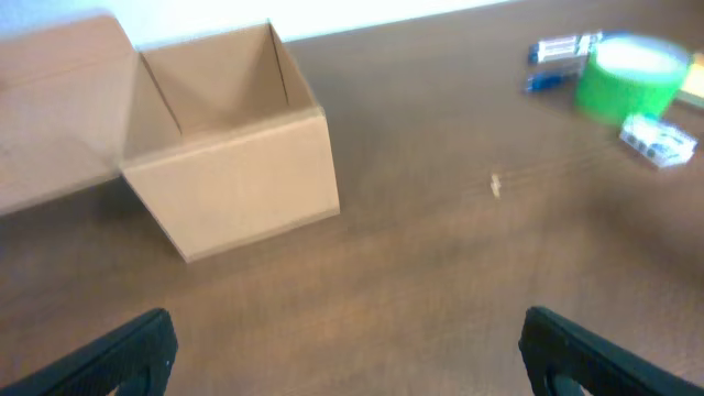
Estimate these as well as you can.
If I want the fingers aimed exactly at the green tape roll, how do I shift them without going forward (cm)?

Right: 30.0 centimeters / up: 3.2 centimeters

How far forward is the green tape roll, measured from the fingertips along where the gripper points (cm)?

Around 32.7 centimeters

